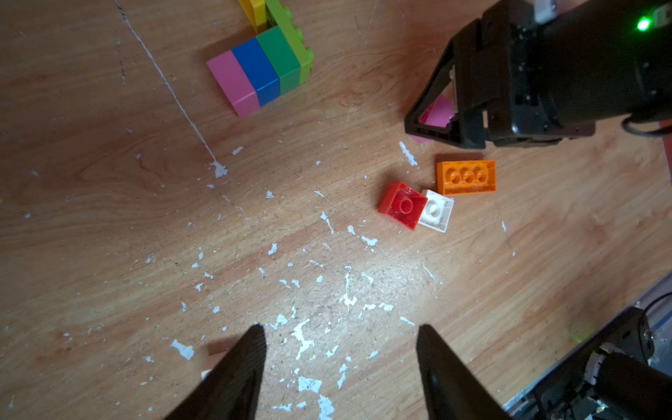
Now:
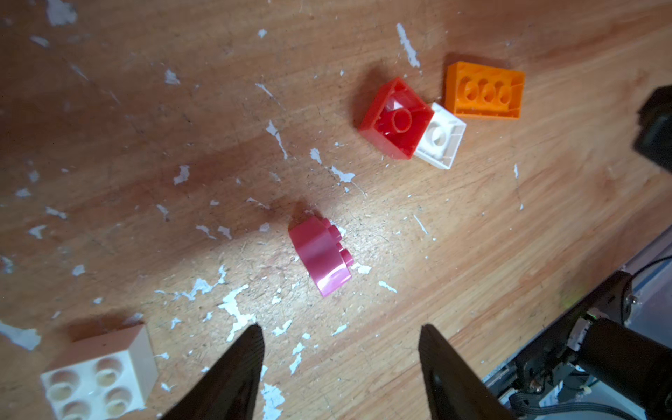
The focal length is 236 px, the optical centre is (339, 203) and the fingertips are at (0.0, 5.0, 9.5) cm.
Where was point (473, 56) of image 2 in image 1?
[454, 154]
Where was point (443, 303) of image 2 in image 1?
[454, 335]
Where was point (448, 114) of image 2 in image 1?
[439, 195]
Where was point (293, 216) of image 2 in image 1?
[337, 271]
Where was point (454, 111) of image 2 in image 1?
[444, 193]
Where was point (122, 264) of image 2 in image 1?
[238, 305]
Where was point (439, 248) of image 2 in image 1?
[446, 290]
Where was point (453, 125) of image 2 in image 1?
[445, 201]
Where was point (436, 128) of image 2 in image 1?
[432, 205]
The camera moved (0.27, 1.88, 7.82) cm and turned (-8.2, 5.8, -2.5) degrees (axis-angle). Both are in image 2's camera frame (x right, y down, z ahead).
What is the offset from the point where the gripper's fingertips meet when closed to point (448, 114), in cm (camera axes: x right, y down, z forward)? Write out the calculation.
In image 1: (439, 195)
Lens distortion: small, but non-square pixels can throw off triangulation
Depth ≈ 15.6 cm
Right of the camera ≈ 7.2 cm
Down from the camera ≈ -5.5 cm
Offset = (right, down, depth) − fingertips = (7.2, -5.5, 15.6) − (0.0, 5.0, 9.5) = (7.2, -10.5, 6.1) cm
Between the fingers? no
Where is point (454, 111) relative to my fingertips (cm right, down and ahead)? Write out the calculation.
In image 1: (444, 193)
Lens distortion: small, but non-square pixels can throw off triangulation
Depth ≈ 15.8 cm
Right of the camera ≈ 7.7 cm
Down from the camera ≈ -5.7 cm
Offset = (right, down, depth) − fingertips = (7.7, -5.7, 15.8) − (0.0, 5.0, 9.5) = (7.7, -10.7, 6.3) cm
Between the fingers? no
